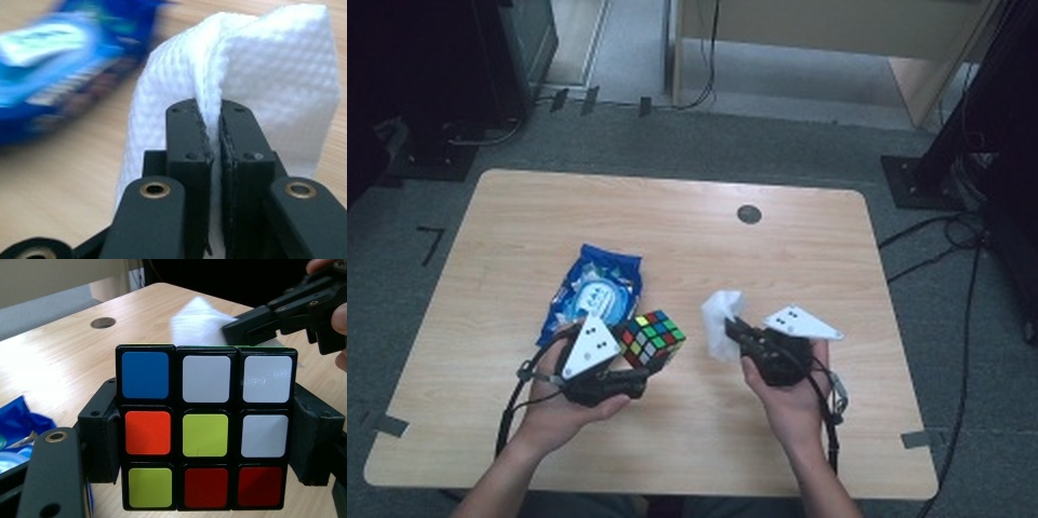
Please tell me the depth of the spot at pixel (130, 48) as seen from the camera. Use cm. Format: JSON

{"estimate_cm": 27.7}

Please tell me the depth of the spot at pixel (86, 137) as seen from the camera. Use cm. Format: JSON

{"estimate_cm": 26.7}

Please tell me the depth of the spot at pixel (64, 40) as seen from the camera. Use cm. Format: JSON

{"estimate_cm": 29.3}

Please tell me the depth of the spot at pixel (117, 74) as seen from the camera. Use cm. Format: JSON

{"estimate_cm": 28.1}

